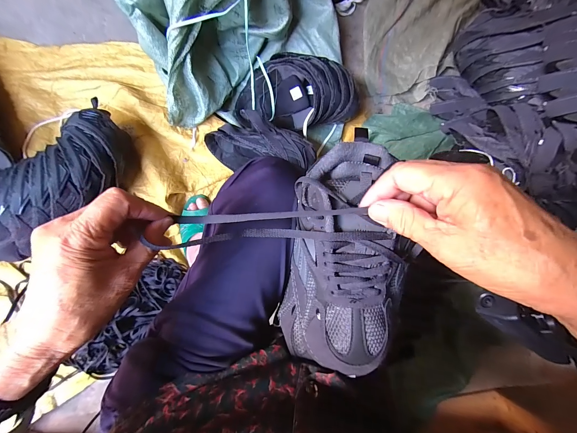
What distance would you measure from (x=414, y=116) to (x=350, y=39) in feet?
1.02

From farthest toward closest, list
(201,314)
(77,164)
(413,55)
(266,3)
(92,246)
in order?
(413,55), (266,3), (77,164), (201,314), (92,246)

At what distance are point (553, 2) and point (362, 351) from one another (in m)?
0.92

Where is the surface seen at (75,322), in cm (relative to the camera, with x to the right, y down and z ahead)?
(-15.2, 7.5, 18.9)

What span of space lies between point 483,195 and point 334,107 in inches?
23.23

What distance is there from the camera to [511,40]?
2.019 ft

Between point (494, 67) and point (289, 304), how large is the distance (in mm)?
758

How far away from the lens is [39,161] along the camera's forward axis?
21.29 inches

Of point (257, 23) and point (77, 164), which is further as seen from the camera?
point (257, 23)

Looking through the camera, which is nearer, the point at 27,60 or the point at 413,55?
the point at 27,60

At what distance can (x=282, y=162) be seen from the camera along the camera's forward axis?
324mm

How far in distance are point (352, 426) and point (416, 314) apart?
0.59m

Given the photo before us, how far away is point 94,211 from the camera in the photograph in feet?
0.61

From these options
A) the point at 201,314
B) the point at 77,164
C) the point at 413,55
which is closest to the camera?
the point at 201,314

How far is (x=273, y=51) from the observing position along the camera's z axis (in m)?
0.74

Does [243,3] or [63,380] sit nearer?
[243,3]

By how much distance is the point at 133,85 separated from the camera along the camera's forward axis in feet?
2.29

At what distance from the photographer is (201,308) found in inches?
11.91

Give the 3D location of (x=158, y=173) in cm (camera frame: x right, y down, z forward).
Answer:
(-32.9, -10.7, 67.0)

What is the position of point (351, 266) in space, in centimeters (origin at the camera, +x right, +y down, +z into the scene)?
(6.2, 4.9, 25.8)

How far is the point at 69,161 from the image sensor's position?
1.787ft

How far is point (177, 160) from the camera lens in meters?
0.71

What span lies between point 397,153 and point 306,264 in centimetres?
62.6
